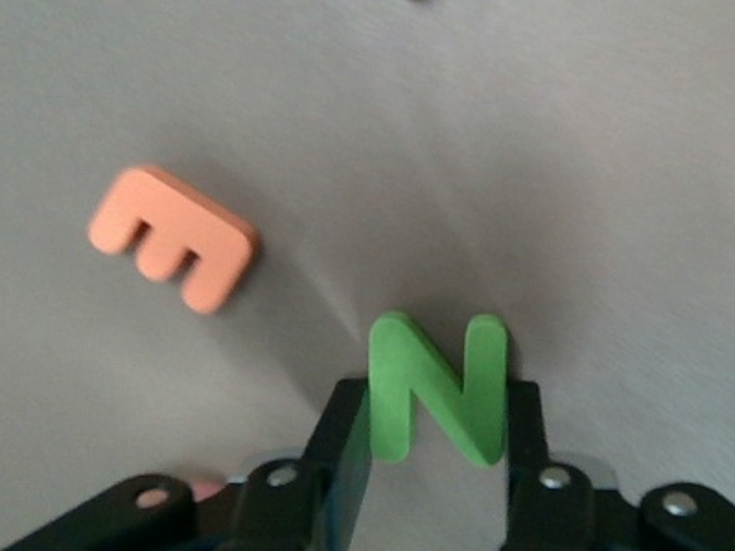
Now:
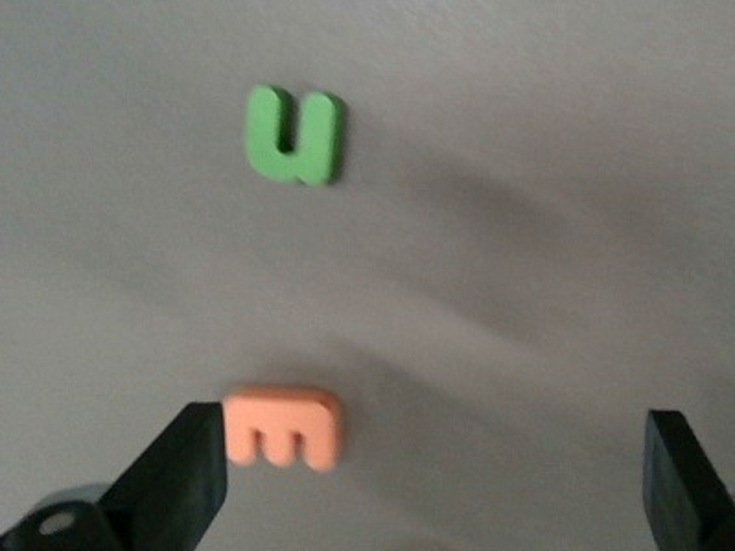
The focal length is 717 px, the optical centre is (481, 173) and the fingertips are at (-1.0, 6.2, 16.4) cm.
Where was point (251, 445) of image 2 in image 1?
[128, 236]
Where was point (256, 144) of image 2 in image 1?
out of view
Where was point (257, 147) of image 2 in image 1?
out of view
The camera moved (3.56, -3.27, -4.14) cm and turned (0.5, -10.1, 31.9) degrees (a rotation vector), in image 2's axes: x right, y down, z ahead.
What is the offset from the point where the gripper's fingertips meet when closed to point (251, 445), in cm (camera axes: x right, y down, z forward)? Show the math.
Match in image 1: (128, 236)
Lens distortion: small
With the camera's turn undone = (128, 236) rotated by (-0.5, 10.1, -31.9) degrees = (349, 372)
Parallax in x = 349 - 251 = 98 px
Pixels from centre = 349 - 481 = -132 px
Depth = (focal length * move right - pixels from centre * move ahead) / parallax = (717 * 3.56 - (-132) * (-4.14)) / 98 = (2552.52 - 546.48) / 98 = 2006.04 / 98 = 20.5 cm
Right of the camera = (x - centre x) * depth / focal length = (251 - 481) * 20.5 / 717 = -6.6 cm
Down from the camera = (y - centre y) * depth / focal length = (445 - 173) * 20.5 / 717 = 7.8 cm
From the fingertips = (right, down, depth) - fingertips = (-6.6, 7.8, 20.5) - (-1.0, 6.2, 16.4) = (-5.6, 1.6, 4.1) cm
If I closed now, would that point be between the fingertips? no
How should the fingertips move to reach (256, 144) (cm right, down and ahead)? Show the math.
Match in image 1: out of view, so can't triangulate
Depth by eye ≈ 18.8 cm
Right of the camera = (x - centre x) * depth / focal length = (256 - 481) * 18.8 / 717 = -5.9 cm
Down from the camera = (y - centre y) * depth / focal length = (144 - 173) * 18.8 / 717 = -0.8 cm
From the fingertips = (right, down, depth) - fingertips = (-5.9, -0.8, 18.8) - (-1.0, 6.2, 16.4) = (-4.9, -7.0, 2.4) cm
If I closed now, would that point be between the fingertips? no
